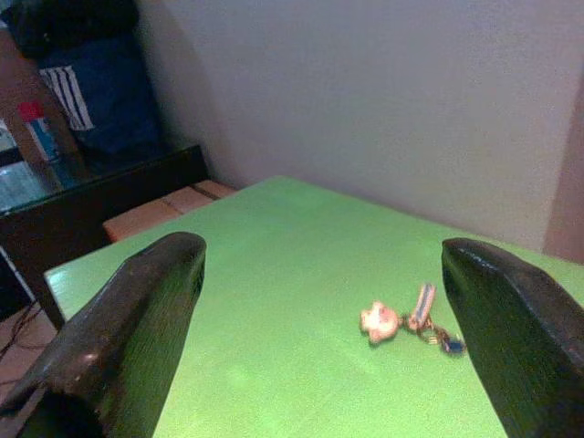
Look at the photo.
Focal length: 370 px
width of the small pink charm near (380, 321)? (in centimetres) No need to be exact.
3 cm
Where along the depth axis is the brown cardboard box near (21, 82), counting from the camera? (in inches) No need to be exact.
39 in
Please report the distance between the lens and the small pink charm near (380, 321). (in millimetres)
361 mm
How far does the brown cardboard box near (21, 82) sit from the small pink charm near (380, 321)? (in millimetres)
1148 mm
